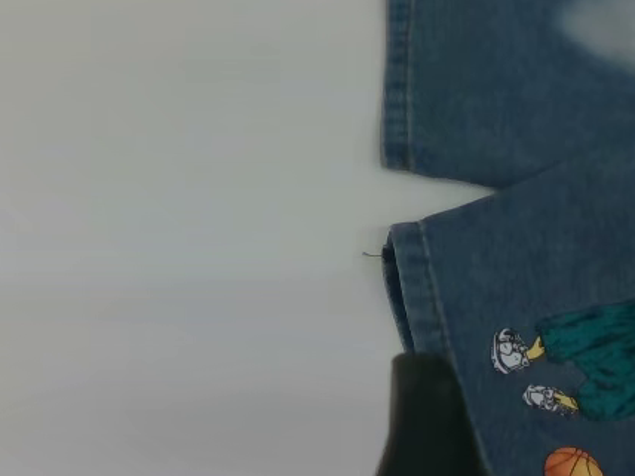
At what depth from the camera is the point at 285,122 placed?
572mm

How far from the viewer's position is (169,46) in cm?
60.7

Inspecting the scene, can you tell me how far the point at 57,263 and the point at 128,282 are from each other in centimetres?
4.3

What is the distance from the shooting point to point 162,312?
49.1cm

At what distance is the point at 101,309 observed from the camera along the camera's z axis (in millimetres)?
492

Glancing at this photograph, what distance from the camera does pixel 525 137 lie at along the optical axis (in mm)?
558

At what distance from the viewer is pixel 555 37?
2.012ft

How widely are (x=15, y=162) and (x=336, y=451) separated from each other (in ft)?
0.86

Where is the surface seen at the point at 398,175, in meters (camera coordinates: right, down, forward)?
(0.049, -0.038, 0.549)

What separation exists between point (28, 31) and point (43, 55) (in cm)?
2.6

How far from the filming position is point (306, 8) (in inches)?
24.99

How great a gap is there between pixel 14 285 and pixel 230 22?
240 millimetres

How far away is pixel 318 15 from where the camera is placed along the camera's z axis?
631mm

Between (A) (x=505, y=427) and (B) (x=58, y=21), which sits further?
(B) (x=58, y=21)

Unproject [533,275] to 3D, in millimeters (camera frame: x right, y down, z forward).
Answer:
(117, 20, 499)

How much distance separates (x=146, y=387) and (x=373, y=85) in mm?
251

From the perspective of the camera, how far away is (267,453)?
448 millimetres

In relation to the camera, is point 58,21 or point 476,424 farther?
point 58,21

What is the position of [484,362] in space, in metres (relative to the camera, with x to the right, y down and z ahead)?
(0.086, 0.064, 0.472)

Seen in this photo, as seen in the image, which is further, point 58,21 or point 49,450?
point 58,21

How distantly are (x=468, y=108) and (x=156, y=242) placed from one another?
0.21 meters
